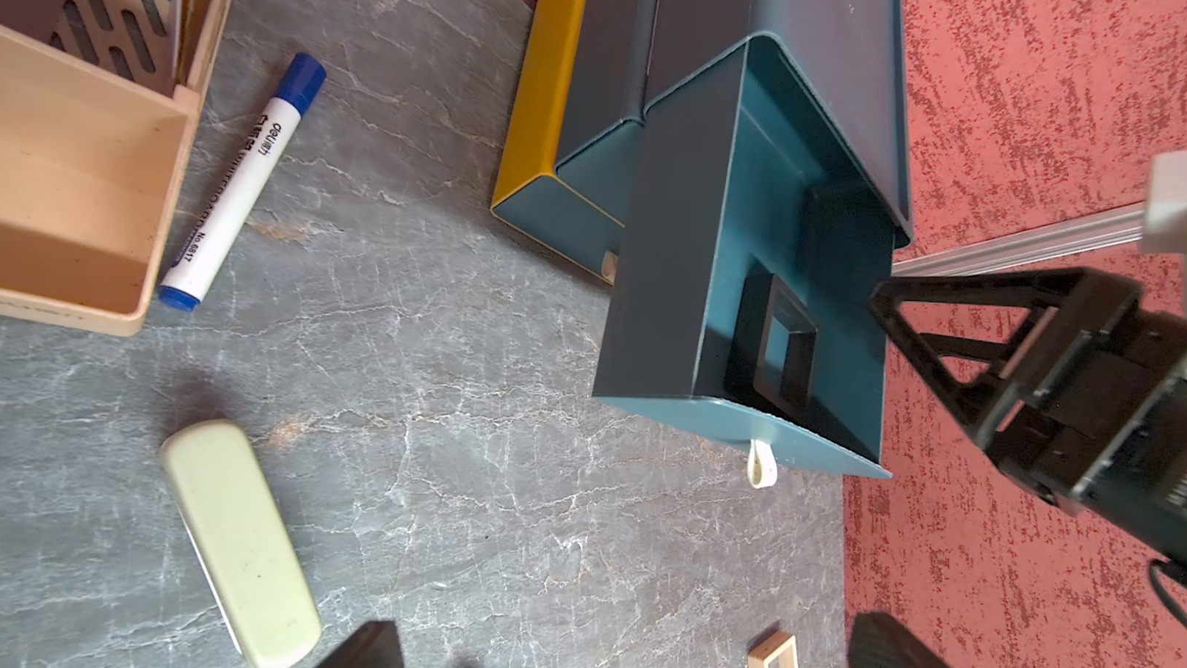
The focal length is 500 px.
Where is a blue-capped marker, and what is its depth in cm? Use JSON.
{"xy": [239, 184], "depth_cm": 24.3}
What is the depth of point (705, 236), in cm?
19.6
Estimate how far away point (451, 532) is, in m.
0.313
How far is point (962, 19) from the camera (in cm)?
42.0
